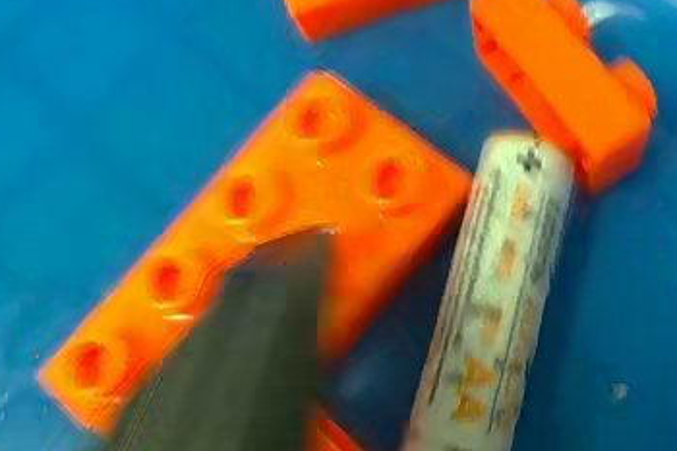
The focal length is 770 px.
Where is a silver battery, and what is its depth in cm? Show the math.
Pixel: (469, 405)
Edge pixels: (443, 298), (540, 323)
Apparent size = sqrt((540 - 443)**2 + (323 - 298)**2) = 100 px
Physical size ~ 1.4 cm
Distance from the camera = focal length * physical size / apparent size = 770 * 1.4 / 100 = 10.8 cm
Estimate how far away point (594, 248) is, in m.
0.12
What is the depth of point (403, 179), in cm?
11.5
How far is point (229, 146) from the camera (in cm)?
13.3
